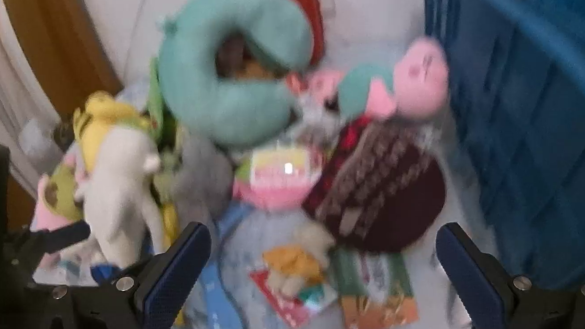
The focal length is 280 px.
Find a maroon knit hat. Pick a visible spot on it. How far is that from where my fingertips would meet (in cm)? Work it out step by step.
Where the fingertips would meet: at (326, 219), depth ≈ 12.9 cm
Maroon knit hat: at (379, 190), depth ≈ 34.4 cm
Ahead = object depth − fingertip depth = 34.4 − 12.9 = 21.5 cm
Right of the fingertips ≈ 7.1 cm
Down from the fingertips ≈ 2.3 cm
Straight-line distance = √(ahead² + right² + down²) = √(21.5² + 7.1² + 2.3²) = 22.8 cm
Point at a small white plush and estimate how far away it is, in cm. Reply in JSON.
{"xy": [120, 210], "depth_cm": 28.6}
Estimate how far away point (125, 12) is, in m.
0.67
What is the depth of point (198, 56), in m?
0.36
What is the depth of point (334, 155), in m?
0.38
